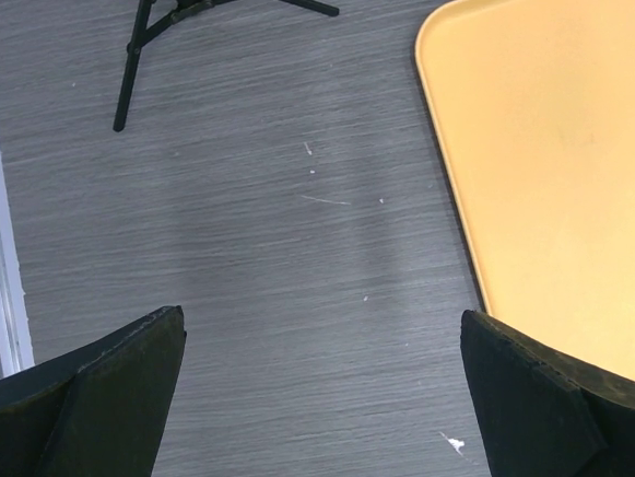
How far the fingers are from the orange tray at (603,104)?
29.9 cm
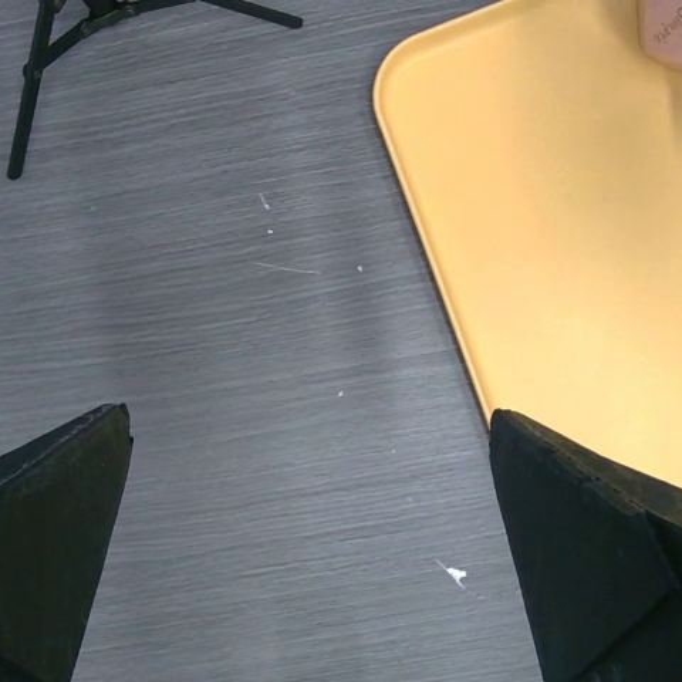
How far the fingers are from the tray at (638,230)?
28.1 cm
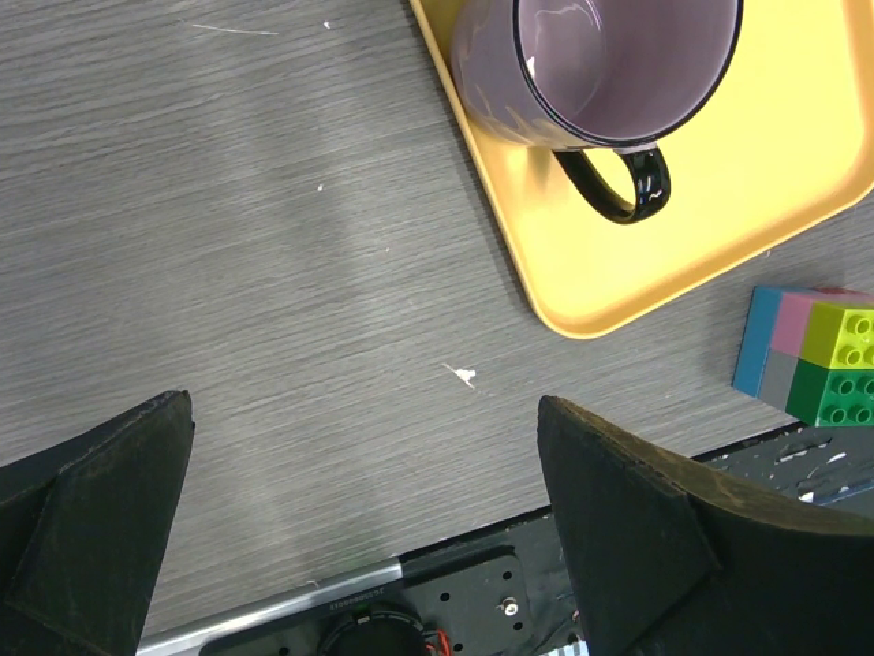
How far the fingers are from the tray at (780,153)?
30.8 cm
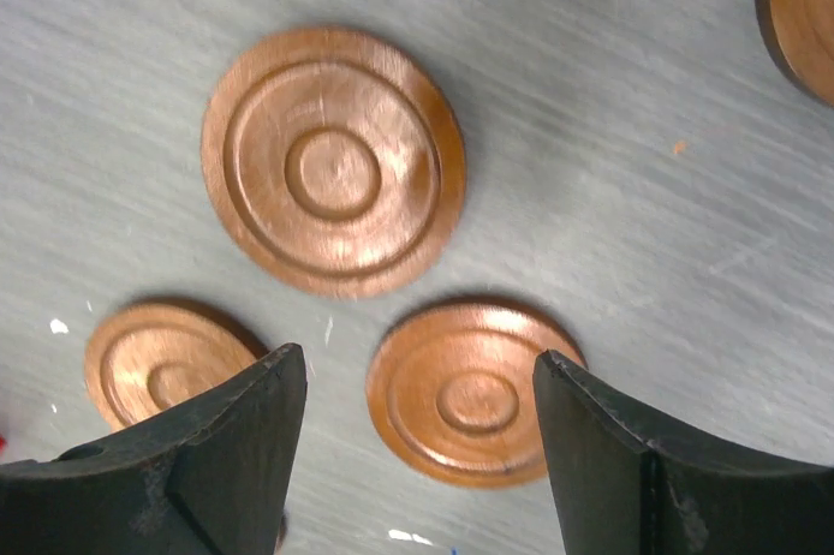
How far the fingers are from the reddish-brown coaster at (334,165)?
10.1 cm
